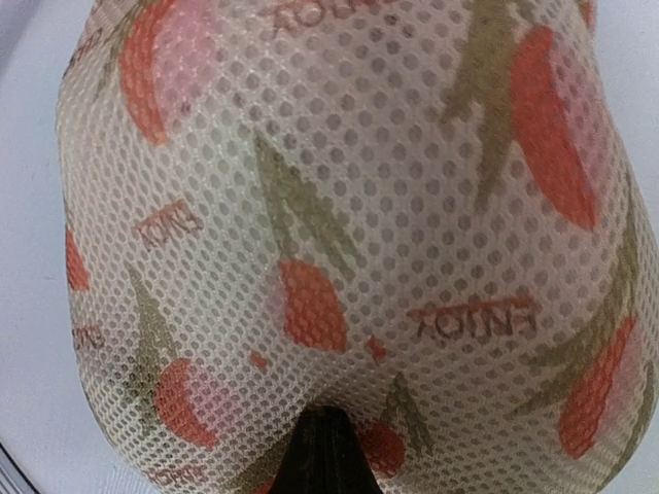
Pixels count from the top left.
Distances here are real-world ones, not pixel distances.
What's the as-the-crow-flies distance from the spot at pixel 620,215 to the spot at pixel 407,110?
approximately 53 millimeters
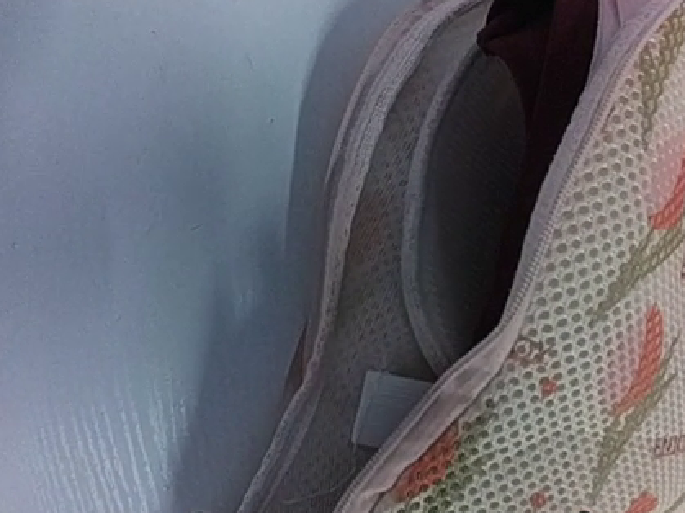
What's the as-the-crow-flies distance from the spot at pixel 49,141 to the spot at pixel 538,471?
approximately 155 millimeters
